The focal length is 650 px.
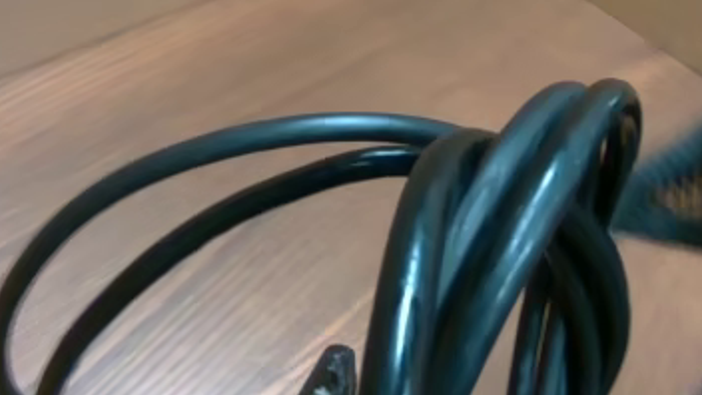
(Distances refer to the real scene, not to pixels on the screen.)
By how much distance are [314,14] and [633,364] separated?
0.501 metres

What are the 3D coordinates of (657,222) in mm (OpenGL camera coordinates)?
(109, -9, -226)

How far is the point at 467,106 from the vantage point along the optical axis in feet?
2.343

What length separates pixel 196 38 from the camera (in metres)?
0.690

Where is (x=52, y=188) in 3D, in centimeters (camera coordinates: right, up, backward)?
(-24.4, 0.8, -54.8)

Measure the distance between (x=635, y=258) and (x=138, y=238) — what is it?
0.463m

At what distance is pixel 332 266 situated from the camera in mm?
556

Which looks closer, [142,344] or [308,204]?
[142,344]

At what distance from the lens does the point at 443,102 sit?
710mm

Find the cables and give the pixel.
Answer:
[519,262]

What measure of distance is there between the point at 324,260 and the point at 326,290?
0.094ft

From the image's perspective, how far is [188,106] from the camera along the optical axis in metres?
0.630

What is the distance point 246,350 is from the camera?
49.9 centimetres

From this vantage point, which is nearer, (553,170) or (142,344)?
(553,170)

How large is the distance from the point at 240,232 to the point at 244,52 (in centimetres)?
22.7

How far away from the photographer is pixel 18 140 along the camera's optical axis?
569mm

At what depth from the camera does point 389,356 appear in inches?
2.74

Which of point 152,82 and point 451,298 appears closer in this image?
point 451,298
